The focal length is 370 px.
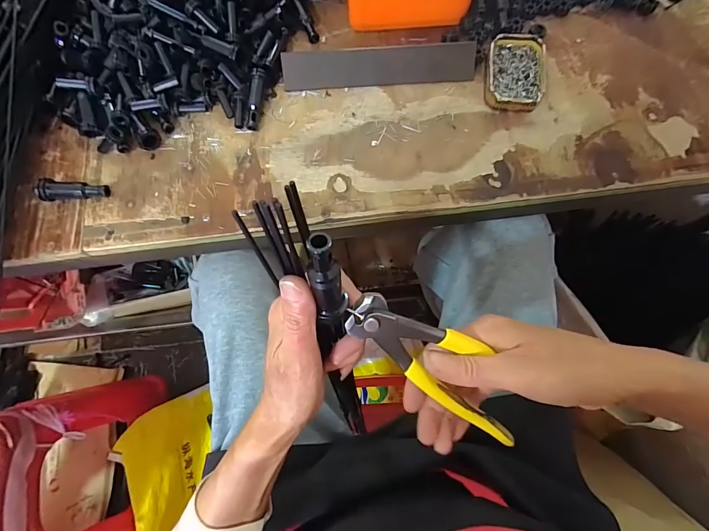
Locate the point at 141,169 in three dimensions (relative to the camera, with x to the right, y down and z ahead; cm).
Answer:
(-23.5, -10.7, 41.4)

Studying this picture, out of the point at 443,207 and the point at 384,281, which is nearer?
the point at 443,207

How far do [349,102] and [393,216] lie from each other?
5.80 inches

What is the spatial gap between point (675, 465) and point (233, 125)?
985 millimetres

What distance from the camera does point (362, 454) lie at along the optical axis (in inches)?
15.82

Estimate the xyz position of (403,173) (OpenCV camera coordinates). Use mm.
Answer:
(54, -100, 409)

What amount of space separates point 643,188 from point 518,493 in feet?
1.130

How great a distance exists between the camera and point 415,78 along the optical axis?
1.420ft

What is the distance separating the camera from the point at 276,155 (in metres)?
0.417

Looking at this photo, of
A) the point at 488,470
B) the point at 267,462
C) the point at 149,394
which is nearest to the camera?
the point at 267,462

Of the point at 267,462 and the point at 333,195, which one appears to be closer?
the point at 267,462

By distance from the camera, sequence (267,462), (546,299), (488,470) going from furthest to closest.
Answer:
(546,299)
(488,470)
(267,462)

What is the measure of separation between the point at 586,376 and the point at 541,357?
0.025 meters

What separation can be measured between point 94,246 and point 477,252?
1.392 ft

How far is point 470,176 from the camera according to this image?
1.323ft

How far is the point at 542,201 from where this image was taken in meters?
0.396

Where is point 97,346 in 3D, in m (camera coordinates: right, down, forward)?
(-0.743, 0.235, 1.081)

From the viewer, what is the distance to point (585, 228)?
30.84 inches

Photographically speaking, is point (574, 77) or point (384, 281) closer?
point (574, 77)

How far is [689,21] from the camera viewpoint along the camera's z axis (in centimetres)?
43.8

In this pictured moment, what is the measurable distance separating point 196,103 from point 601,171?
448 mm

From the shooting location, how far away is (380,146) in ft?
1.371

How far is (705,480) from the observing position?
679 mm
